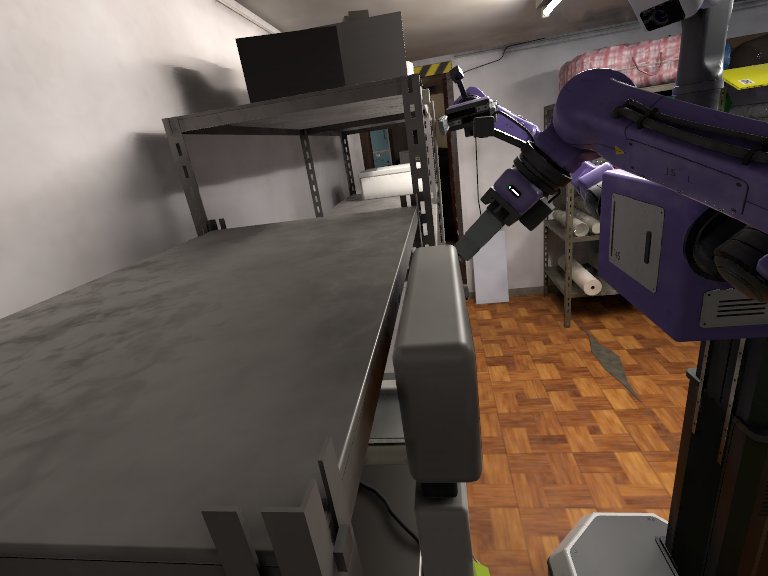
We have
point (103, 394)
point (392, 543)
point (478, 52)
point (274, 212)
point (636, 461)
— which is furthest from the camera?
point (478, 52)

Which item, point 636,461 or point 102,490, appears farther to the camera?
point 636,461

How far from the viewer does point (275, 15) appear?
1613mm

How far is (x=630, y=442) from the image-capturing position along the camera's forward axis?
1794 mm

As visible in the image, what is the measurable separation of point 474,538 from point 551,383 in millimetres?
1094

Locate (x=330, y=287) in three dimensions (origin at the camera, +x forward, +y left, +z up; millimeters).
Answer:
(421, 58, 1)

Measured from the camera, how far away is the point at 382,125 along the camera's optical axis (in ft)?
8.09

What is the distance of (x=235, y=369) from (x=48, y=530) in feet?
0.41

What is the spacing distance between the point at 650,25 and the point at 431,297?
634mm

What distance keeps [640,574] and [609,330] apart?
1956 millimetres

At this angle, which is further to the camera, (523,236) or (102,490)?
(523,236)

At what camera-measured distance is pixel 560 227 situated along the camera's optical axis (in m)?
2.91

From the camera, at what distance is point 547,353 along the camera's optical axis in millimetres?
2574

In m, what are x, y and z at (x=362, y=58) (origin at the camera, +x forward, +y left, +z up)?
(1.167, 0.064, 0.686)

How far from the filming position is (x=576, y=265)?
9.633 feet

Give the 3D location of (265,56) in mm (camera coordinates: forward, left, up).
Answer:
(1016, 308, 603)

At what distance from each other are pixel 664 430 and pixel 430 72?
273.0 cm

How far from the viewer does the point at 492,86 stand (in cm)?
295.6

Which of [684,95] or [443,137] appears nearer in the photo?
[684,95]

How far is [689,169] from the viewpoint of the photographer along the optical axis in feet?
1.09

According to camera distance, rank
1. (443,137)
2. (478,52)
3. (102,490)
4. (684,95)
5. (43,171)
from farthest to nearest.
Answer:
(443,137), (478,52), (43,171), (684,95), (102,490)

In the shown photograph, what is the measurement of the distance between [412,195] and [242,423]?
71.5 cm

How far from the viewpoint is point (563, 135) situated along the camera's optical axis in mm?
423
